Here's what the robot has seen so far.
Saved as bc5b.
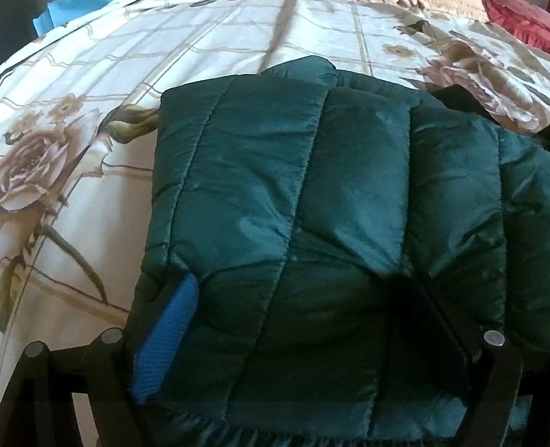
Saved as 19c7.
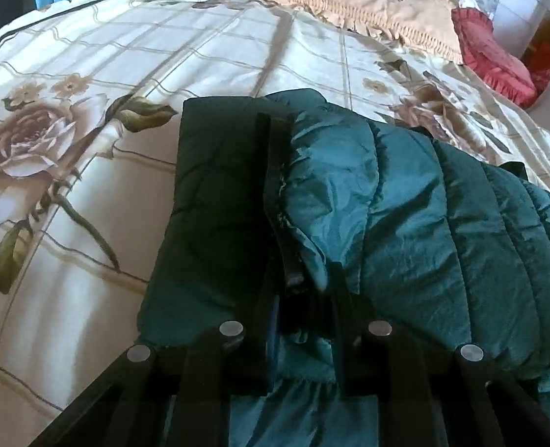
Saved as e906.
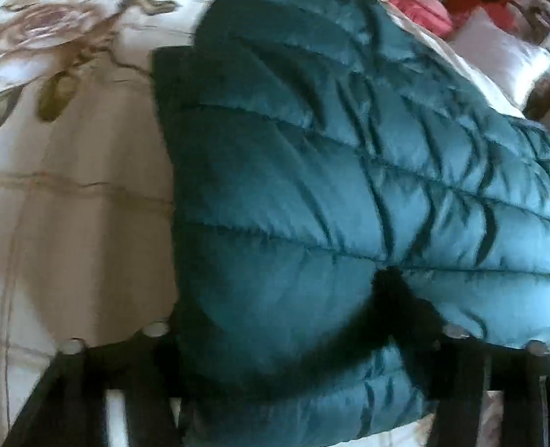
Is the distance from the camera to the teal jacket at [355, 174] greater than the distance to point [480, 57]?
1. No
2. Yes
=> 1
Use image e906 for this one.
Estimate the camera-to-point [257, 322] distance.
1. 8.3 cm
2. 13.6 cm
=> 1
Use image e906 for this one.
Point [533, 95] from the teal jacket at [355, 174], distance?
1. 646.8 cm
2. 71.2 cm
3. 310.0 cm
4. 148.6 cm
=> 4
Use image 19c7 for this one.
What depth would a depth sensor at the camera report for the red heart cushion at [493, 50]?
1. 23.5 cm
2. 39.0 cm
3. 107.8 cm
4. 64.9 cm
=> 4
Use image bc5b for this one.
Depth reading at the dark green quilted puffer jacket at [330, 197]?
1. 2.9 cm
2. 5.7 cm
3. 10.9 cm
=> 3
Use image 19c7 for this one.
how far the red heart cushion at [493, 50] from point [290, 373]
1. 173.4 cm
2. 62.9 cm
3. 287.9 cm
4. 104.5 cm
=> 4
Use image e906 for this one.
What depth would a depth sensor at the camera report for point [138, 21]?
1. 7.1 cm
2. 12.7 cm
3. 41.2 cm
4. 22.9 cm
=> 4
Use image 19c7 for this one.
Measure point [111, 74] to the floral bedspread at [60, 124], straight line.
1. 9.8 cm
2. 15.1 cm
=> 1
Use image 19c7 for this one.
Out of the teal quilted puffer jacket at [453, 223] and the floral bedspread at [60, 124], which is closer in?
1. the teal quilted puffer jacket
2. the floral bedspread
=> 1
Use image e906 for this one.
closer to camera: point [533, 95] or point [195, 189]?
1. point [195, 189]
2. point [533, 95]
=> 1
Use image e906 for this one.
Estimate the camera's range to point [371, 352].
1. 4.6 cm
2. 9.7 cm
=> 2
